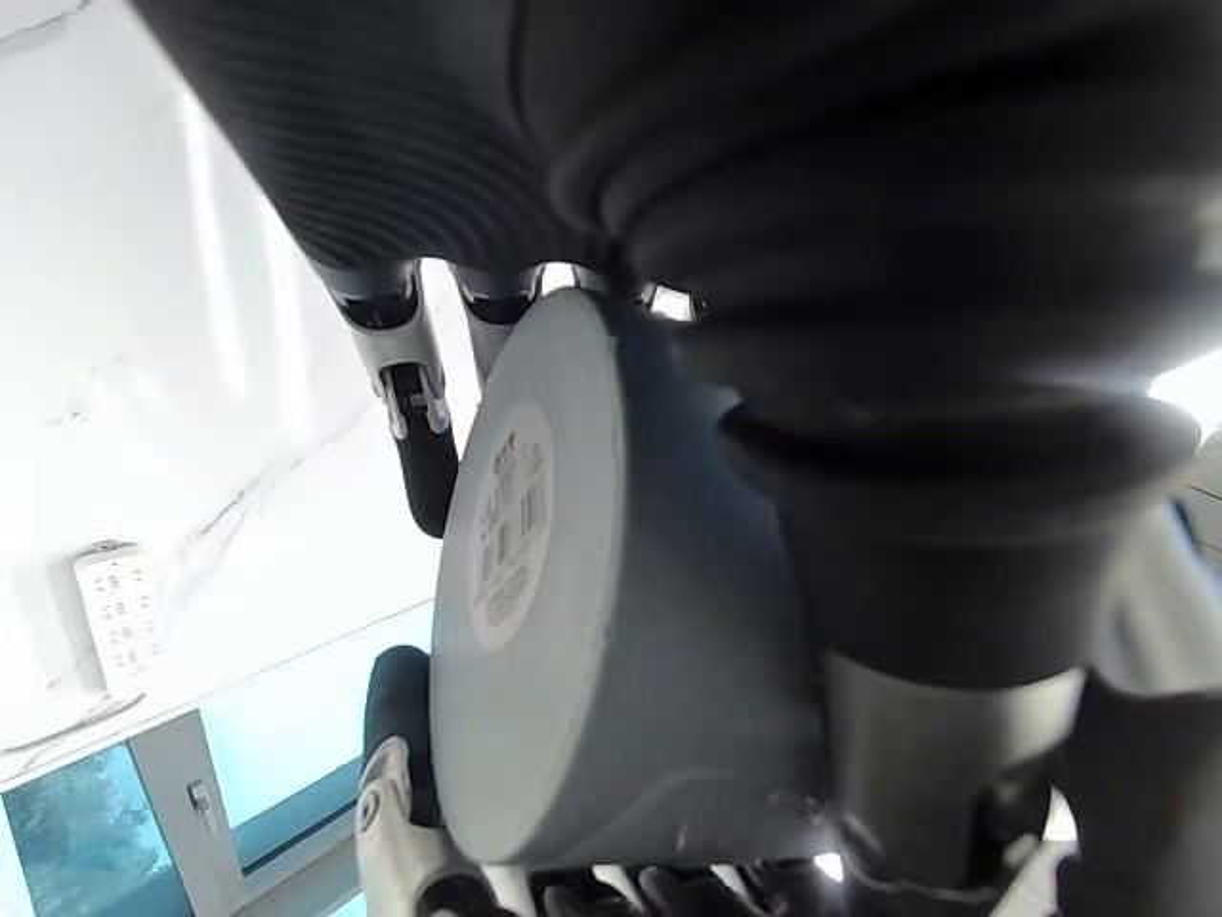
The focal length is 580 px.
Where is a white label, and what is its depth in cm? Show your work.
Position in the image: (520, 478)
Edge pixels: (504, 645), (521, 403)
Span in pixels = √((521 − 504)² + (645 − 403)²) = 243 px
Actual span ≈ 4.2 cm
Depth = focal length × actual span ÷ span in pixels = 580 × 4.2 ÷ 243 = 10.0 cm
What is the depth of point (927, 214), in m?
0.042
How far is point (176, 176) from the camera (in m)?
0.553
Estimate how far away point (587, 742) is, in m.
0.070
